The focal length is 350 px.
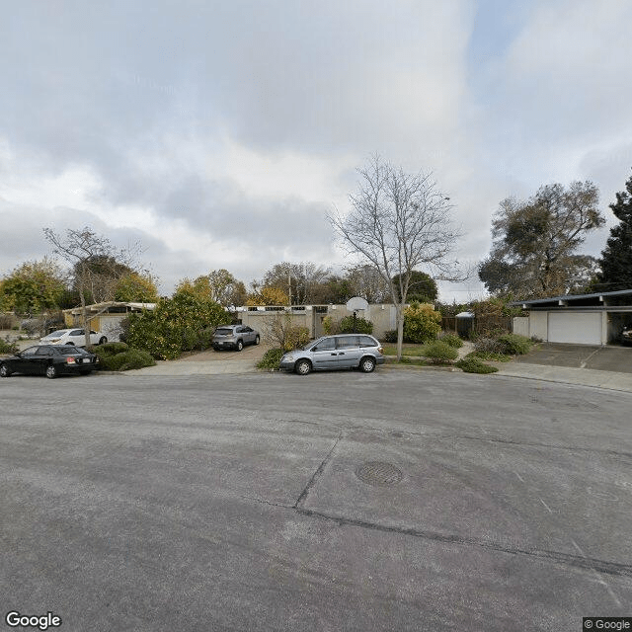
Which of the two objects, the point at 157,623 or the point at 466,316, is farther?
the point at 466,316

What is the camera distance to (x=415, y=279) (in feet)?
143

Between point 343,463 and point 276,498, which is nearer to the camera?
point 276,498

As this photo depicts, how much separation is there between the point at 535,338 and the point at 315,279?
108 ft

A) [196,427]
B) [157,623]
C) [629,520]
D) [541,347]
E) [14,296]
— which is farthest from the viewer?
[14,296]

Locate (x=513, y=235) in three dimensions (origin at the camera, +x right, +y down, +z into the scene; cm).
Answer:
(1941, -789, 3444)

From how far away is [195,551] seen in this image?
3426 millimetres

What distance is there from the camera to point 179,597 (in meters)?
2.86

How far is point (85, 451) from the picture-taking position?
6086mm

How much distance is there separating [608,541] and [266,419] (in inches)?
234

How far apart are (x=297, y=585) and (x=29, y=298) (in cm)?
4367

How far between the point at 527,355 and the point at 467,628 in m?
18.4

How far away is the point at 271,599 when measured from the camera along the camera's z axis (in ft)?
9.32

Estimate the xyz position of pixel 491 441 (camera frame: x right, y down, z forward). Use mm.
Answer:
(3168, 2276, 6352)

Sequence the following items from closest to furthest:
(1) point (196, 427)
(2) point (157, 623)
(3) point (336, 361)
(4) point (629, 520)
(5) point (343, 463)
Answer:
(2) point (157, 623) → (4) point (629, 520) → (5) point (343, 463) → (1) point (196, 427) → (3) point (336, 361)

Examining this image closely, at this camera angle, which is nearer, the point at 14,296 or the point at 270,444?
the point at 270,444

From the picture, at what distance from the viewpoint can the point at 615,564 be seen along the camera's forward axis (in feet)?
10.6

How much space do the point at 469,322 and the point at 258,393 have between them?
18.3m

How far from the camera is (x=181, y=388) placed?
11.9m

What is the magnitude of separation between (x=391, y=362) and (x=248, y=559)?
46.4 ft

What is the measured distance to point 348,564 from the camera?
3.26 m

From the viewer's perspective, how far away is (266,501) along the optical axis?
434 cm

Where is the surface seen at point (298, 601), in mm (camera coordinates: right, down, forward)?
(-139, 2295, 2820)
